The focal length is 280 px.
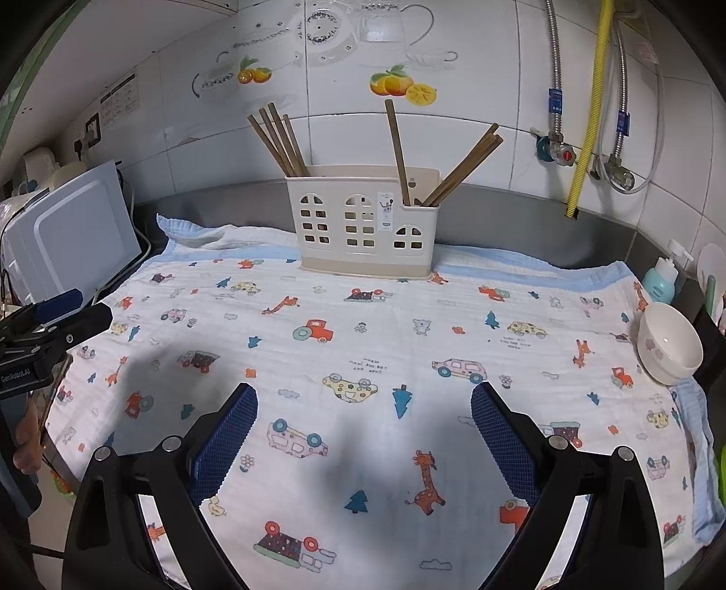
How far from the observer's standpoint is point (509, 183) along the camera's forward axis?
0.380 m

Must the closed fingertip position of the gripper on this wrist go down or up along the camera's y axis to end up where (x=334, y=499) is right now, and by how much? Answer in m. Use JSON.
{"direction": "down", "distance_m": 0.102}

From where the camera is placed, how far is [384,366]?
0.874ft

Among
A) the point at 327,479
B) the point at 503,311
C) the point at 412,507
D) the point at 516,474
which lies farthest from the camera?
the point at 503,311

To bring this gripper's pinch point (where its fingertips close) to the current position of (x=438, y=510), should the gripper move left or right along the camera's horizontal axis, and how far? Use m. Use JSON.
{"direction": "right", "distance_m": 0.054}

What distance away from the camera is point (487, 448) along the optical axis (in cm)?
19.3

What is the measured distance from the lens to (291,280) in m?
0.387

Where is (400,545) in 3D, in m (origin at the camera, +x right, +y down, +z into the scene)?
(0.027, 0.162, 0.140)

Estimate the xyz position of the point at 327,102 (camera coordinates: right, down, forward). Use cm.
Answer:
(-5.4, -32.2, 34.7)

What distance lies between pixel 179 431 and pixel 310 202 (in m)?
0.302

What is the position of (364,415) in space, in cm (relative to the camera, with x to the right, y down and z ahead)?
(0.2, 9.1, 22.6)

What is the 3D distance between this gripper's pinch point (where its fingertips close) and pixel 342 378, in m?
0.133

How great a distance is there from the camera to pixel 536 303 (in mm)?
335

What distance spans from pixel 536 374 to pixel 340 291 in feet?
0.842

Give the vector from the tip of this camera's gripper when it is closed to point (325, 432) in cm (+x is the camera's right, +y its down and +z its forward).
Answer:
(-3.2, 6.6, 8.5)

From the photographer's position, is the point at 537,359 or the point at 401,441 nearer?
the point at 401,441

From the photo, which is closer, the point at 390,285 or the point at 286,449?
the point at 286,449

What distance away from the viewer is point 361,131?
0.373m

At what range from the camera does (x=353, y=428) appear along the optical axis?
0.710ft

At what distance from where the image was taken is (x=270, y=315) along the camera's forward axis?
32.9 cm

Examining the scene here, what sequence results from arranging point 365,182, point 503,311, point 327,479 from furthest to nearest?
point 503,311, point 365,182, point 327,479

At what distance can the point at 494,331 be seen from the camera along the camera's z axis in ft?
0.979

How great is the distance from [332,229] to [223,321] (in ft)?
0.601

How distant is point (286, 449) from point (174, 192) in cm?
57.9

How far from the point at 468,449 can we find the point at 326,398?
13.1 cm

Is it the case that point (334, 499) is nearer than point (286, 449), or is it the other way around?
point (334, 499)

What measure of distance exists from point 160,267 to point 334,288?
0.369m
